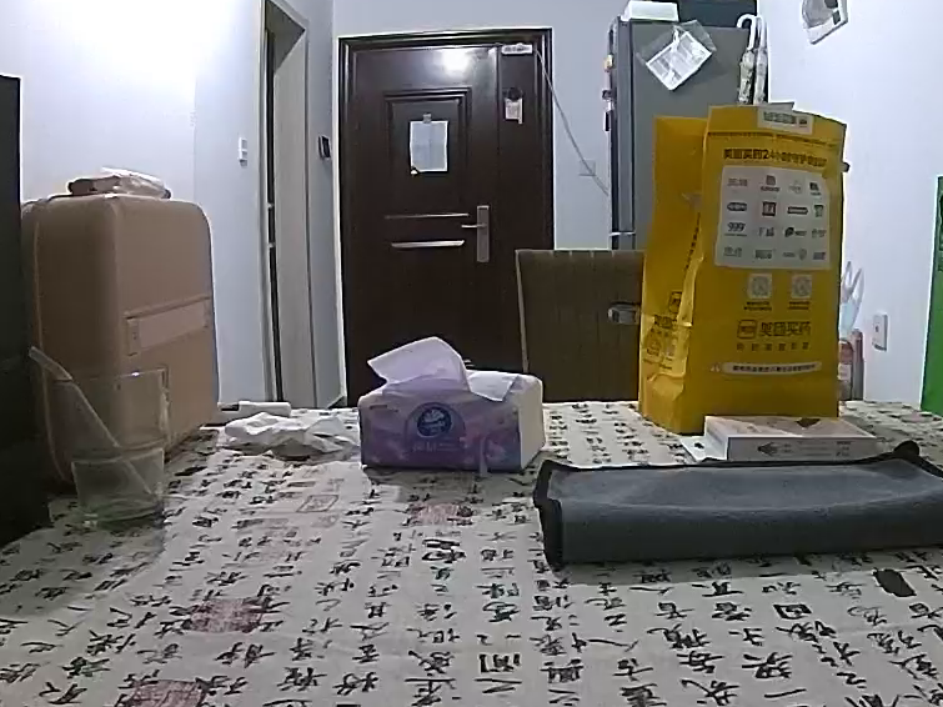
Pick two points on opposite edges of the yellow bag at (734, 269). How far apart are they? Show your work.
Actual size ~ 19.3 cm
Edges: (644, 267), (839, 272)
Apparent size = sqrt((839 - 644)**2 + (272 - 267)**2) = 195 px
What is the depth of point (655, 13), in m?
3.186
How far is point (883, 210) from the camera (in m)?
2.208
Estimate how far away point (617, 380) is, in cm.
158.3
